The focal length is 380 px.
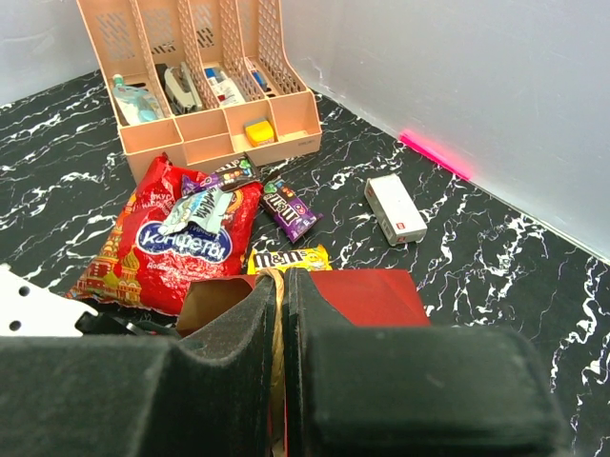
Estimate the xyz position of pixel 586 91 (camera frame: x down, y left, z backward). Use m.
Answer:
(-0.199, -0.398, -0.525)

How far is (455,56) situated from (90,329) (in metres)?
0.641

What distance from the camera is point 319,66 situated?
2.626 ft

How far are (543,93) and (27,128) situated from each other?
86.3cm

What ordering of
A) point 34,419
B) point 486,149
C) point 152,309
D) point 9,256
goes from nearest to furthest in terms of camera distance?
point 34,419, point 152,309, point 9,256, point 486,149

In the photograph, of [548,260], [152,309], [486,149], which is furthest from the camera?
[486,149]

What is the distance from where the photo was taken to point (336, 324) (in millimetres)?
89

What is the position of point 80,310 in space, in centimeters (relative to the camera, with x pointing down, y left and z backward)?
(5.4, 15.3, -25.3)

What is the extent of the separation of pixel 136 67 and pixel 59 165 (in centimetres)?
26.3

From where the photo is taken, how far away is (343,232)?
0.592 metres

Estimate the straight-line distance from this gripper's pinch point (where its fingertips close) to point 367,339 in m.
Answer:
0.115

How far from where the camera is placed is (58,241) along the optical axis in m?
0.532

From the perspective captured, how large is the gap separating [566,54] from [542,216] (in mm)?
261

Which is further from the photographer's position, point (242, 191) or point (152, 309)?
point (242, 191)

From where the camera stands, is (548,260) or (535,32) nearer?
(535,32)

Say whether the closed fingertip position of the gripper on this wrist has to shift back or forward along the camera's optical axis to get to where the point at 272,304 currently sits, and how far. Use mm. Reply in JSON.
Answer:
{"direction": "back", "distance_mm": 35}

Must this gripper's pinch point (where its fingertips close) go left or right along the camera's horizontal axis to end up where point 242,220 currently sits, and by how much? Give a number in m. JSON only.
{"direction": "left", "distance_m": 0.077}

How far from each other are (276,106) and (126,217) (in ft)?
1.029

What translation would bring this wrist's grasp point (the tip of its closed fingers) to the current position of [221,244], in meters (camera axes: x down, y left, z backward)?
(-0.001, 0.099, -0.331)

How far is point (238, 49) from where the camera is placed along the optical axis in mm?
711

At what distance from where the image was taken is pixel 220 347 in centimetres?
7.4

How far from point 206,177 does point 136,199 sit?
0.329 feet

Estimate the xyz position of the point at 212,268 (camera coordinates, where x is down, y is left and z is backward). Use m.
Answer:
(0.045, 0.116, -0.463)

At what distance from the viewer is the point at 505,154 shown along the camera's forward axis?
643mm

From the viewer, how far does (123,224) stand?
0.483 m

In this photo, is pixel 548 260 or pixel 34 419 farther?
pixel 548 260

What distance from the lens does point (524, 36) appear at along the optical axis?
1.759 ft
